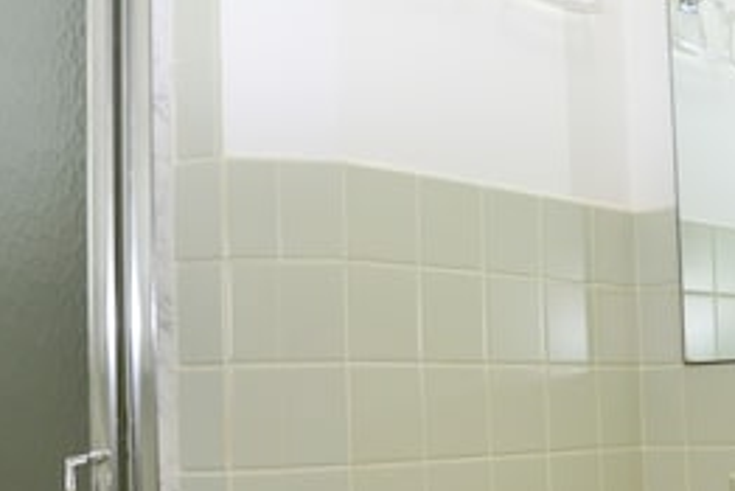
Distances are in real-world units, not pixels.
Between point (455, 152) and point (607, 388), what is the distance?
16.7 inches

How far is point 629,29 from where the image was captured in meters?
1.73

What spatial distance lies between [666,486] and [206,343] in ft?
2.45

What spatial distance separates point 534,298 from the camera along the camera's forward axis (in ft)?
5.03

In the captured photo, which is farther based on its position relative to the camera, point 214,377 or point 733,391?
point 733,391

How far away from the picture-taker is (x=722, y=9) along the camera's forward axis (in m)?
1.65

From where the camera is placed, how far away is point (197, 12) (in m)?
1.34

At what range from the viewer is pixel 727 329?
158 cm

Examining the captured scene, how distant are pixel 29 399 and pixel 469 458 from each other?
57 centimetres

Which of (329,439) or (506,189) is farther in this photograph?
(506,189)

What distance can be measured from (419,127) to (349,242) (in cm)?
20

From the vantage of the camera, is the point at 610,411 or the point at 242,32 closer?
the point at 242,32

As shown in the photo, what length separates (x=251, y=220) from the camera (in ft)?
4.25

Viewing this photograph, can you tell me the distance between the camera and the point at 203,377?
4.20ft

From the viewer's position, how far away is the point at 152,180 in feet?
4.46

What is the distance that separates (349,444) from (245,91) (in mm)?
416

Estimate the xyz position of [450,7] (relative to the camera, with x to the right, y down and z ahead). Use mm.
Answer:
(110, -307, 1502)

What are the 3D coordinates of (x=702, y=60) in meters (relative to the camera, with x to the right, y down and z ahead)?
(0.49, -0.27, 1.65)

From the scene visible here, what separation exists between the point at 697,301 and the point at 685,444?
21 centimetres

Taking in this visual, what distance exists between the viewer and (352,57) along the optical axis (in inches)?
54.4

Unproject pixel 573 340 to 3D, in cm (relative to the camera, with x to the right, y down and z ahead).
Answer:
(29, 13, 158)
